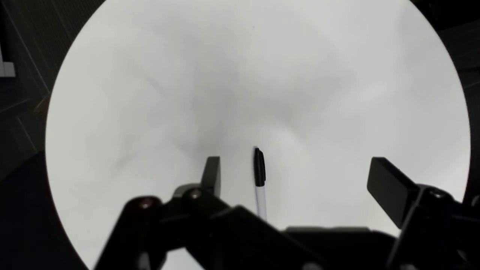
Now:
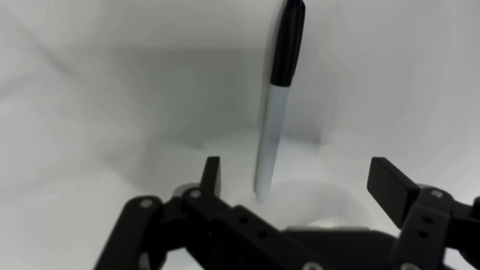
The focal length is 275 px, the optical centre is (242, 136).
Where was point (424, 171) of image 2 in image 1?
[347, 212]
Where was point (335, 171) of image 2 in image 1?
[298, 219]
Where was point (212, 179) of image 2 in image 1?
on the gripper
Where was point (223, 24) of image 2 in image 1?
[229, 163]
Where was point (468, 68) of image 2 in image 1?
[346, 159]
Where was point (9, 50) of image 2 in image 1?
[148, 189]
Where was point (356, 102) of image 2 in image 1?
[297, 184]
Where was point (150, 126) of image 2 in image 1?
hidden
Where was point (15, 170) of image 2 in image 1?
hidden
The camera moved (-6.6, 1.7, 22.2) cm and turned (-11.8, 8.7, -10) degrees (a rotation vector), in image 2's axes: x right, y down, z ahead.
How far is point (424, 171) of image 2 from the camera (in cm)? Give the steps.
Same point in image 1: (347, 212)
Lens distortion: small
Without the rotation = (347, 212) rotated by (11.8, -8.7, 10) degrees = (290, 164)
Shift in x = 290 - 424 = -134 px
Pixels from centre = 290 - 242 = 48 px
Depth = (focal length * move right - pixels from centre * move ahead) / shift = (275 * (-6.6) - 48 * 22.2) / (-134) = (-1815 - 1065.6) / (-134) = -2880.6 / (-134) = 21.5 cm
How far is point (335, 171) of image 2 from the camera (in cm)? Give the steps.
Same point in image 1: (298, 219)
Lens distortion: small
Without the rotation = (298, 219) rotated by (11.8, -8.7, 10) degrees = (245, 164)
Shift in x = 245 - 335 = -90 px
Pixels from centre = 245 - 242 = 3 px
Depth = (focal length * move right - pixels from centre * move ahead) / shift = (275 * (-6.6) - 3 * 22.2) / (-90) = (-1815 - 66.6) / (-90) = -1881.6 / (-90) = 20.9 cm
